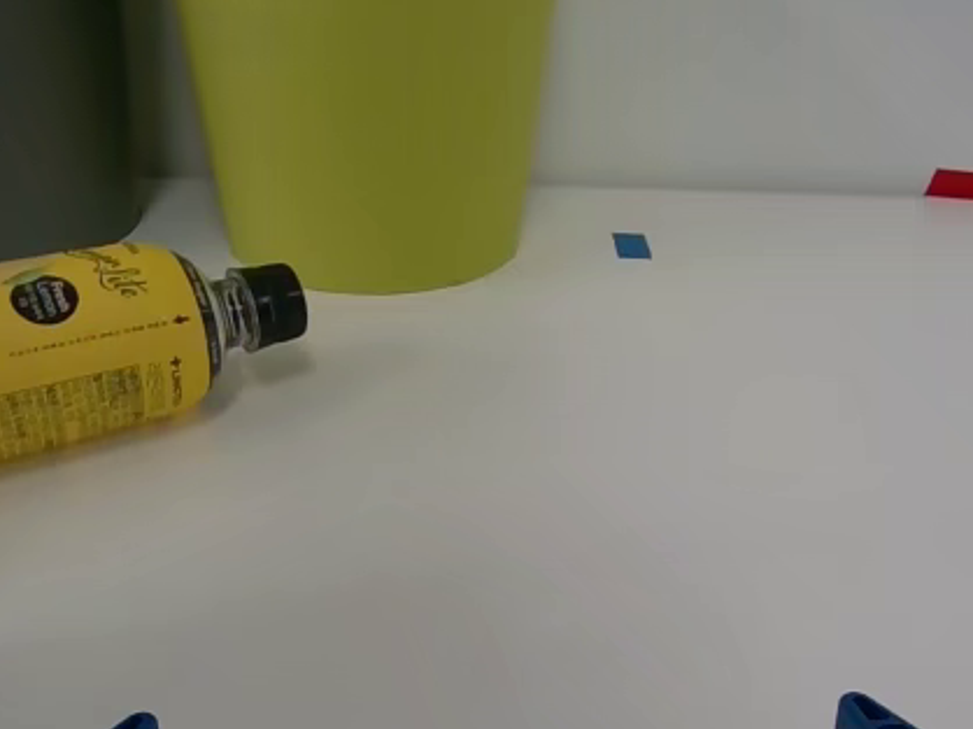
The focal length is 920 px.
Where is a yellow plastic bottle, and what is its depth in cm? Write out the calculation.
Position in the image: (87, 352)
Opposite edges: (102, 248), (132, 430)
Apparent size = √((132 − 102)² + (430 − 248)²) = 184 px
Actual size ≈ 6.3 cm
Distance = focal length × actual size ÷ apparent size = 920 × 6.3 ÷ 184 = 31.5 cm
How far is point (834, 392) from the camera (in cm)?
38.4
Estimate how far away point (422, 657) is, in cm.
24.9
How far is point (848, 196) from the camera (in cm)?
60.7
